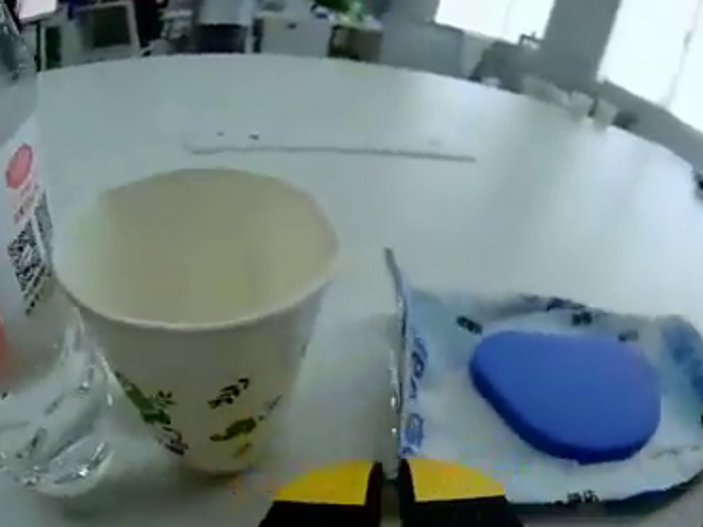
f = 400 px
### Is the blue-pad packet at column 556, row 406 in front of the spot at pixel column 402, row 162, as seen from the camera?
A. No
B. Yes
B

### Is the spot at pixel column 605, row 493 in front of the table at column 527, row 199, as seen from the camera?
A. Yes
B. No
A

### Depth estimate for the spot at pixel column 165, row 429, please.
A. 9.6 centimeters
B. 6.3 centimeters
A

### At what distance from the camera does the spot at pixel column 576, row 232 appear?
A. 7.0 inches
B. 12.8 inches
B

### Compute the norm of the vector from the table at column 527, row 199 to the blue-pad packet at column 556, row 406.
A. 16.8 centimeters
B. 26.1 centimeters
B

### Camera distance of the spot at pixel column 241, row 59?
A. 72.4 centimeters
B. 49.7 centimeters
A

